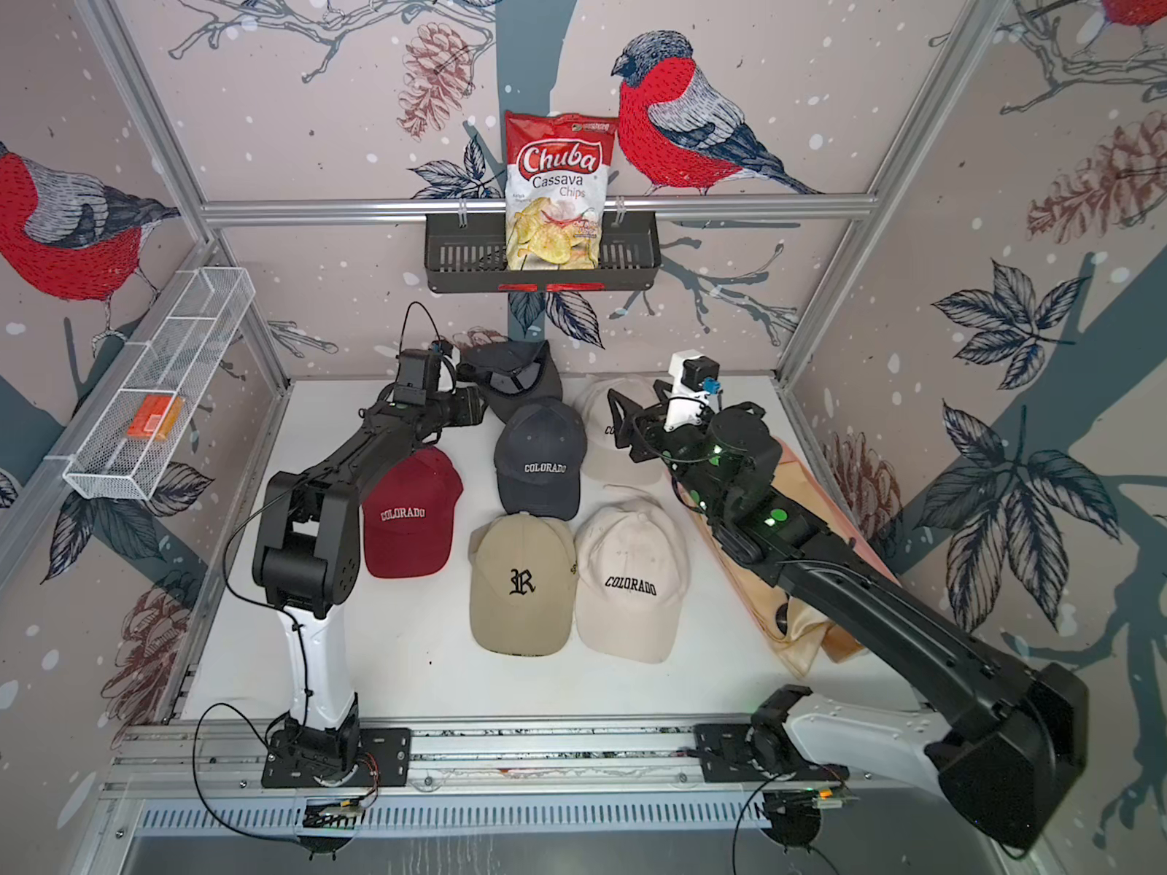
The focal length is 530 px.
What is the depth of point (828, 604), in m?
0.494
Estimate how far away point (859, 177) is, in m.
0.938
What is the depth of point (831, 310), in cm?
110.4
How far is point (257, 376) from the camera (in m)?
1.197
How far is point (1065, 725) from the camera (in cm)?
40.2
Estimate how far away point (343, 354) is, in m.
1.230
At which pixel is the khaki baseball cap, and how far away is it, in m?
(523, 566), 0.858 m
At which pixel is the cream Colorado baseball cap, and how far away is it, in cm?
(634, 566), 86.2 cm
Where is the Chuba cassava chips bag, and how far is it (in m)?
(556, 165), 0.862 m
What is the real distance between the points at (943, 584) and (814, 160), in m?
0.730
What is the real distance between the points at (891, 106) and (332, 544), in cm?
105.7
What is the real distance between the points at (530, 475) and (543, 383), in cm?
24.9
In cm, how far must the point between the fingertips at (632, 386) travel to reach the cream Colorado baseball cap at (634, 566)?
32.0
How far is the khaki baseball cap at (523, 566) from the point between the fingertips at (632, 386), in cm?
34.5
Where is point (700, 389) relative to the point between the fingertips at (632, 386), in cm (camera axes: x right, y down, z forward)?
4.3, 1.1, -13.8
